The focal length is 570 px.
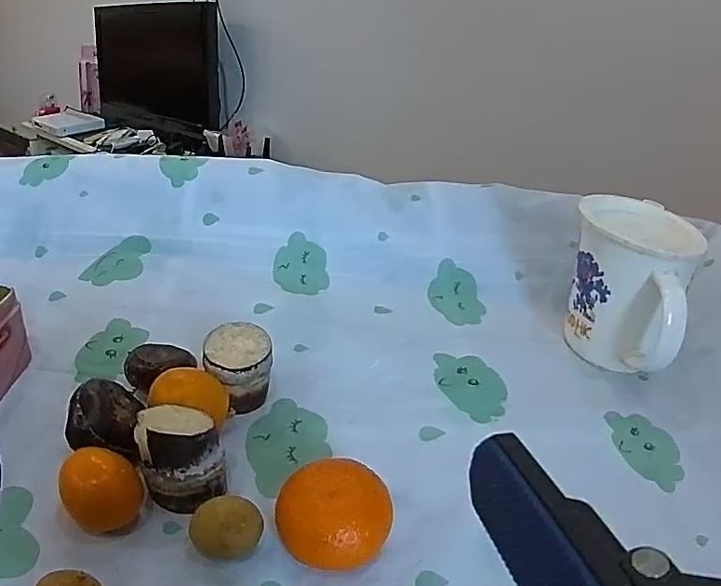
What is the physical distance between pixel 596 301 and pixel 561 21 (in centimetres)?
106.7

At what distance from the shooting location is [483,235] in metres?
0.461

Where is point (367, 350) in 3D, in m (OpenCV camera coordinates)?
(0.005, 0.036, 0.363)

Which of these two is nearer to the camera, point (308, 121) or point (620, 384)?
point (620, 384)

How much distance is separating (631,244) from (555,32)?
42.04 inches

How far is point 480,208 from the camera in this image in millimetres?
470

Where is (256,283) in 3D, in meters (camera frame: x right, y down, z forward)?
(-0.077, -0.007, 0.419)

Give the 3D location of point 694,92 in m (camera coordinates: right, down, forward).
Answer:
(0.752, -0.411, 1.038)

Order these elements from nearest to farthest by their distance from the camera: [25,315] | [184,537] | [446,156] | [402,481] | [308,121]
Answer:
[184,537] → [402,481] → [25,315] → [446,156] → [308,121]

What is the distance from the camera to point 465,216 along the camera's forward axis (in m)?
0.466

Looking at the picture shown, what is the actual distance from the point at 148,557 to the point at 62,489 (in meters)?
0.046

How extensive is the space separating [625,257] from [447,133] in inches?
46.57

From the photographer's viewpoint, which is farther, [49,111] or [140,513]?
[49,111]

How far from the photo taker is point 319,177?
479 millimetres

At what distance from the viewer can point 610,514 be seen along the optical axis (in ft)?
0.836

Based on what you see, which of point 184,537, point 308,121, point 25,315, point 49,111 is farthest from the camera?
point 49,111

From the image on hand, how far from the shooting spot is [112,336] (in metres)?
0.340

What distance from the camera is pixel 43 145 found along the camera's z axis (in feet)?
6.983

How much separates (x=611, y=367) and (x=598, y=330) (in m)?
0.029

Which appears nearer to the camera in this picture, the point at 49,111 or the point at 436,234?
the point at 436,234

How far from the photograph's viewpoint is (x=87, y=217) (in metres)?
0.445

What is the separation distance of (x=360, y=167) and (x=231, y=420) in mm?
1428

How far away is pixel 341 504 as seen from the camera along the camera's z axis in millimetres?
210
